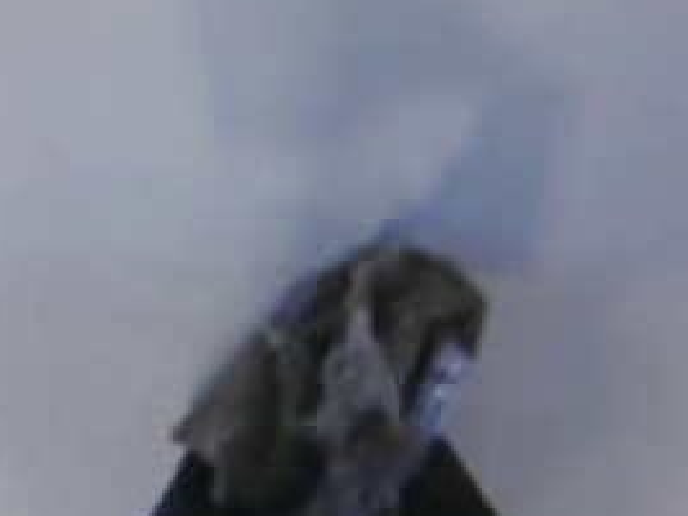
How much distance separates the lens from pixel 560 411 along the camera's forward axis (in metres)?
0.112

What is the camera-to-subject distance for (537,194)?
0.327ft

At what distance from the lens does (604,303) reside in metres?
0.105

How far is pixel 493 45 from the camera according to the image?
9.3 centimetres

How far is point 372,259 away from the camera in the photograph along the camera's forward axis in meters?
0.103

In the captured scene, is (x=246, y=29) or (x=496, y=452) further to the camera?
(x=496, y=452)

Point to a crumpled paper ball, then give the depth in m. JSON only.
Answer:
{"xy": [341, 416], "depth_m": 0.101}

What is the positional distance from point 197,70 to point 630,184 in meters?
0.035

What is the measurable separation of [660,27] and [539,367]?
0.105ft

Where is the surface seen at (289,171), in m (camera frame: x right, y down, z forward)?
(-0.004, -0.007, 0.100)

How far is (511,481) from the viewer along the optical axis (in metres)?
0.117

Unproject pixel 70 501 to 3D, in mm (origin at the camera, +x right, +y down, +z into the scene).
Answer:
(-26, 23, 121)

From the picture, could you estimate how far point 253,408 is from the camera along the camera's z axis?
10.4 centimetres

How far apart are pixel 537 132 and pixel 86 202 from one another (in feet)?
0.120

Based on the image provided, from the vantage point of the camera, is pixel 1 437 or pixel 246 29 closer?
pixel 246 29

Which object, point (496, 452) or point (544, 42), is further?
point (496, 452)

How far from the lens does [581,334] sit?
10.7 centimetres

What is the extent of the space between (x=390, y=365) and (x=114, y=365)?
0.086ft
